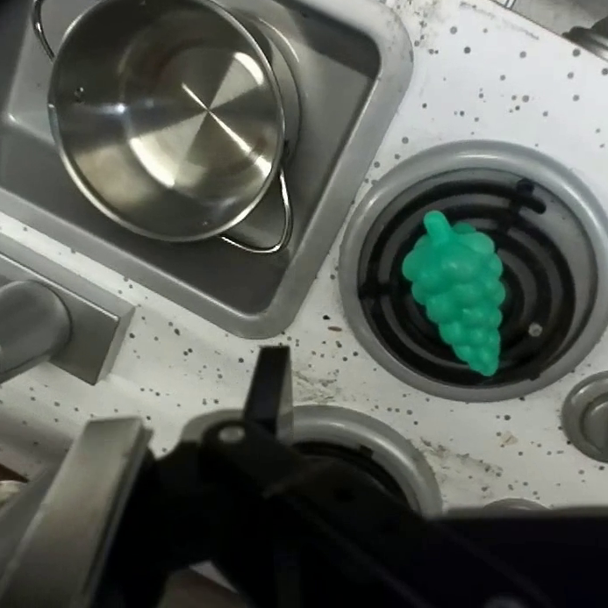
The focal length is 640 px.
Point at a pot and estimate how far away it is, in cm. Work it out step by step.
Location: (171, 80)
Endpoints: (48, 108), (297, 125)
Apparent size = sqrt((297 - 48)^2 + (125 - 108)^2) = 250 px
Actual size: about 13.1 cm
Depth = focal length * actual size / apparent size = 640 * 13.1 / 250 = 33.5 cm
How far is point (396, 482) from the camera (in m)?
0.352
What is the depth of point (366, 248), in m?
0.313
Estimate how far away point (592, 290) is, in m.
0.298
